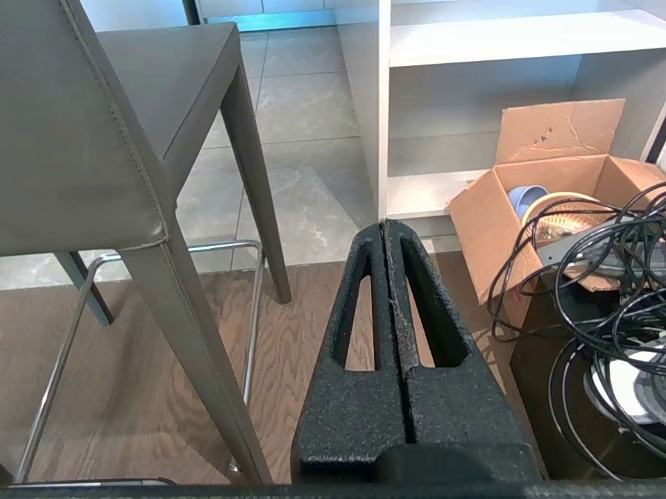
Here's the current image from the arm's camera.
est. distance the surface at (619,53) to the surface at (137,449): 125.1 centimeters
the surface at (487,192) to the surface at (174,473) dist: 76.2 centimeters
the surface at (216,285) depth (from camera): 104.1 centimeters
range to the surface at (137,449): 76.9 centimeters
range the surface at (99,147) to the surface at (216,285): 78.4 centimeters
